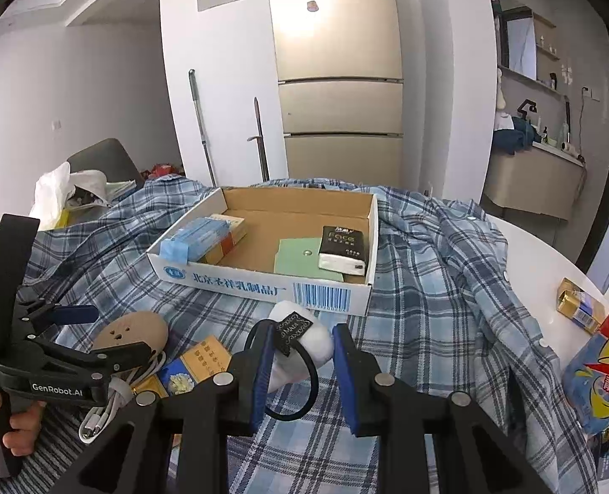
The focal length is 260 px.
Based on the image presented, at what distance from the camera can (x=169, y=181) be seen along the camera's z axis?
1.608 ft

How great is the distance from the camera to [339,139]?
106.2cm

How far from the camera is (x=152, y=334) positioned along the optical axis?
0.187 meters

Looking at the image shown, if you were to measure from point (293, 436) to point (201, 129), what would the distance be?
1888 mm

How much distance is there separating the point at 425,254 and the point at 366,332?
128 mm

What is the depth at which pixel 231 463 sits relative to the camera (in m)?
0.120

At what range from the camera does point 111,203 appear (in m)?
0.464

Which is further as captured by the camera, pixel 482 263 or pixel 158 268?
pixel 158 268

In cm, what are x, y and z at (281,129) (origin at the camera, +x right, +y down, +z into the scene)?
(-14.7, -75.9, 154.5)

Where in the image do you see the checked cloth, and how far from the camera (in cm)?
[426,319], 20.4 cm

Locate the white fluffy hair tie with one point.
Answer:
(300, 344)

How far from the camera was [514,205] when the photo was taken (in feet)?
3.645

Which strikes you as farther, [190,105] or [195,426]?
[190,105]

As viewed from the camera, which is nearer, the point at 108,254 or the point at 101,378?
the point at 101,378

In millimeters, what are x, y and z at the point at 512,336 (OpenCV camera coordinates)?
(160, 65, 141)

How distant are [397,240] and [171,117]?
3764mm

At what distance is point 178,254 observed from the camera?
237 mm

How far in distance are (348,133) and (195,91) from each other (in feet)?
3.810

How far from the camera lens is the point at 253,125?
1.551 metres

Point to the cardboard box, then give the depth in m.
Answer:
(257, 286), 0.232 m
